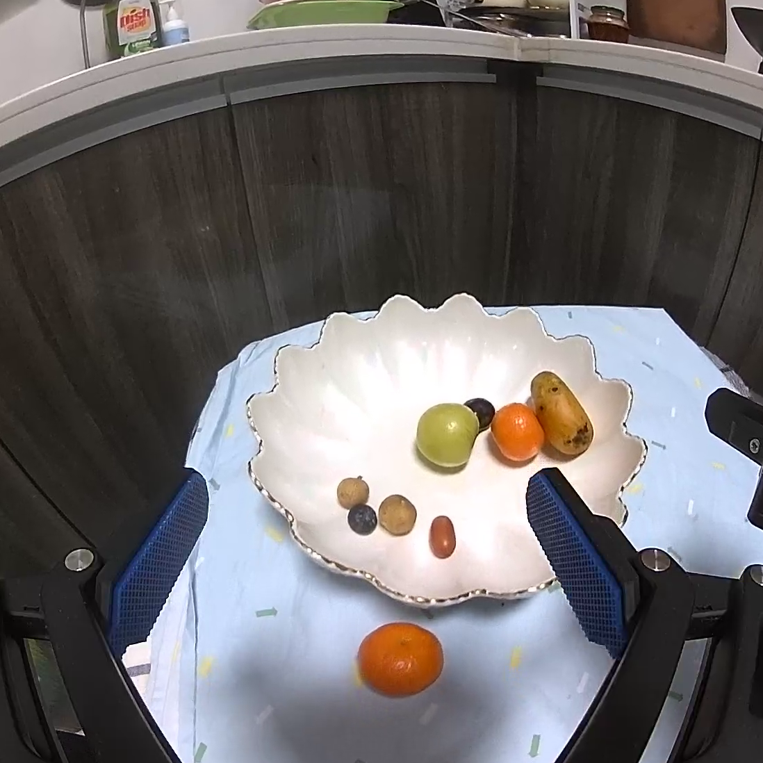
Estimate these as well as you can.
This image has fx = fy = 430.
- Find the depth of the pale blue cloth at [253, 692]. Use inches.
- Maybe 7.6 in.
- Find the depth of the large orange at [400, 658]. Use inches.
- Maybe 7.2 in.
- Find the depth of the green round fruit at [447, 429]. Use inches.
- Maybe 11.8 in.
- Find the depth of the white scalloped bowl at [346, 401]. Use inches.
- Maybe 14.5 in.
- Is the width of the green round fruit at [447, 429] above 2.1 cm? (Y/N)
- Y
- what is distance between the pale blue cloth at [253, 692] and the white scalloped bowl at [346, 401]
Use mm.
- That's roughly 245 mm.
